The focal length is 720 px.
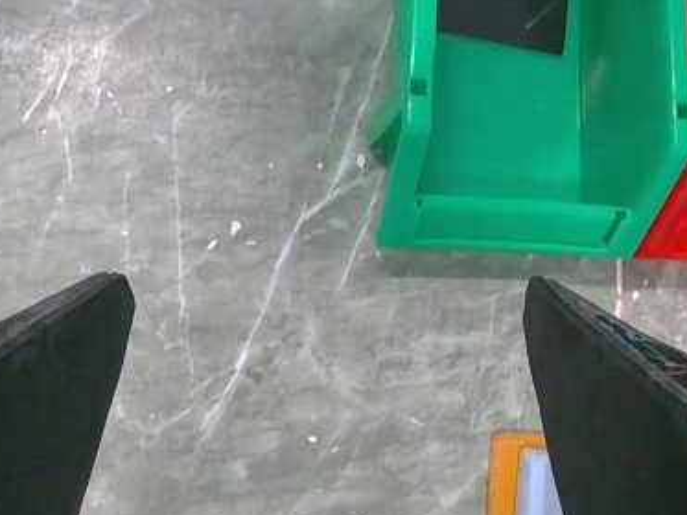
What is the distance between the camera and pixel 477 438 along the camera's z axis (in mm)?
344

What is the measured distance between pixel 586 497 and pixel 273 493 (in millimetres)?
235

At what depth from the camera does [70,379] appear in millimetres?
121

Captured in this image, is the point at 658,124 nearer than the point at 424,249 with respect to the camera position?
Yes

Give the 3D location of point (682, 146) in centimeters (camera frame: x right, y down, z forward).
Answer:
(13.7, -4.5, 28.6)

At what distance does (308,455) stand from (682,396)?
0.857ft

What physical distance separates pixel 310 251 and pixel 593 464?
23.7 cm

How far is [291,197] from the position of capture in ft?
1.111

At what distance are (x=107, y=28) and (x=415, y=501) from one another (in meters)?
0.261

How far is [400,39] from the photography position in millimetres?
320

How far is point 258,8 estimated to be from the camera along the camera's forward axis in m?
0.343

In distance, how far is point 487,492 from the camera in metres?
0.343

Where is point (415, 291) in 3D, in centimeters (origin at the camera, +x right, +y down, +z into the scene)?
(3.4, 1.6, 34.5)

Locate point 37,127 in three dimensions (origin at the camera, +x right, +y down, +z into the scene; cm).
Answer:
(-13.8, -5.9, 32.3)

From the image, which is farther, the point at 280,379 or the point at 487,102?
the point at 487,102

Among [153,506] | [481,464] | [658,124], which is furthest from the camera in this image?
[481,464]

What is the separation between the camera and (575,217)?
1.025ft

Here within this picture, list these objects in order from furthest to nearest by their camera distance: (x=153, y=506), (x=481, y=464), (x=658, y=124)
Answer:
(x=481, y=464) > (x=153, y=506) > (x=658, y=124)

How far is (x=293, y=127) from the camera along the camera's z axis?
0.341 meters

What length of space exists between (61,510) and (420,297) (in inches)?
9.46

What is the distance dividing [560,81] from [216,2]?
0.582 ft

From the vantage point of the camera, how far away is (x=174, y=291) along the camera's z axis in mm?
327

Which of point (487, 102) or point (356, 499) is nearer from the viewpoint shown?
point (356, 499)
